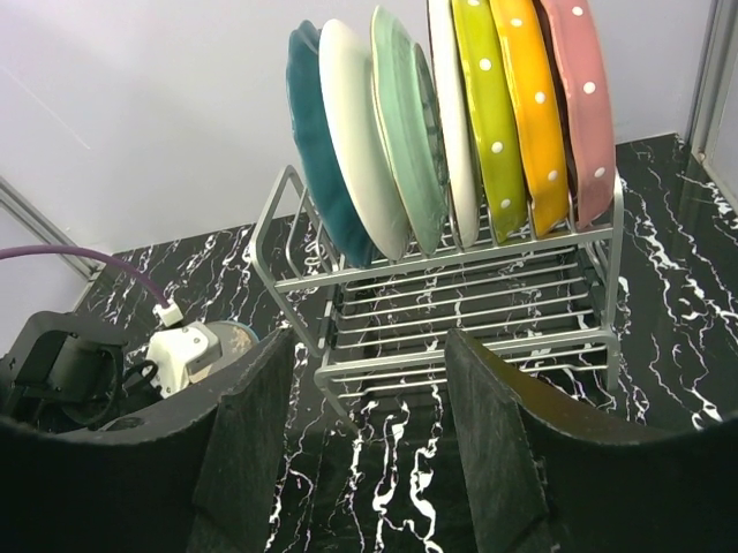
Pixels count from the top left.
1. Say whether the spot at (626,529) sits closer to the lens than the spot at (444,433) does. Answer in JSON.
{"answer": true}
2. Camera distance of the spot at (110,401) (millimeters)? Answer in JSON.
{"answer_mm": 382}
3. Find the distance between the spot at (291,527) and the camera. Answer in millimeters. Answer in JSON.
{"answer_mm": 469}
